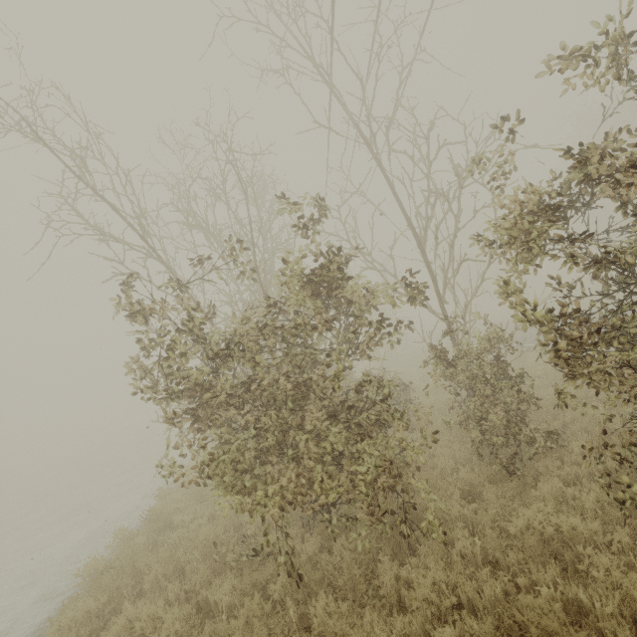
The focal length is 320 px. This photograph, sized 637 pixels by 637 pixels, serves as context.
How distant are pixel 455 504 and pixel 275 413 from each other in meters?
3.47

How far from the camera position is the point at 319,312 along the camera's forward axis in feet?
15.1

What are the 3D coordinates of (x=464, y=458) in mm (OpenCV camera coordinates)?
(3373, 3235, 7367)

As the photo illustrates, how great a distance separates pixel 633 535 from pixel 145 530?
1034 cm

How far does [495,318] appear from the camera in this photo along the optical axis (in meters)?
34.6

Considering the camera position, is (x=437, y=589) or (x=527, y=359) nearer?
(x=437, y=589)

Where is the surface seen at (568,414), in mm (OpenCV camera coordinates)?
(5523, 2119, 7027)

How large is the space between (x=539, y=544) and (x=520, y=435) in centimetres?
179

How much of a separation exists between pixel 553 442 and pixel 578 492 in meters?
1.25

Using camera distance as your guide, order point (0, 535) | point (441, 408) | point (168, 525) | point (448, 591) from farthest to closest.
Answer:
point (0, 535)
point (441, 408)
point (168, 525)
point (448, 591)

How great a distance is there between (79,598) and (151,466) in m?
13.0

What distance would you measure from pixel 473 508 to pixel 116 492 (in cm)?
1723

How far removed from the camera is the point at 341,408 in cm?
510

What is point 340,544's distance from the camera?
5414 mm

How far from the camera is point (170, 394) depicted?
15.4 feet

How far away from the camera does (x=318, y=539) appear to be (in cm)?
570

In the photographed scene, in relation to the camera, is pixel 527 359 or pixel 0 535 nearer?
pixel 527 359

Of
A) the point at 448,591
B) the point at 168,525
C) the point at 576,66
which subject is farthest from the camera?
the point at 168,525

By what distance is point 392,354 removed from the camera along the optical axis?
2222 cm

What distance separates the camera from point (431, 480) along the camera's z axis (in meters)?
6.40

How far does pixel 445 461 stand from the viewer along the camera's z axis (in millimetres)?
7117

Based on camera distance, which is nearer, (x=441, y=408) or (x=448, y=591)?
(x=448, y=591)

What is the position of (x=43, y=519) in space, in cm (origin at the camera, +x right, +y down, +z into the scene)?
(-1337, 975, 1548)
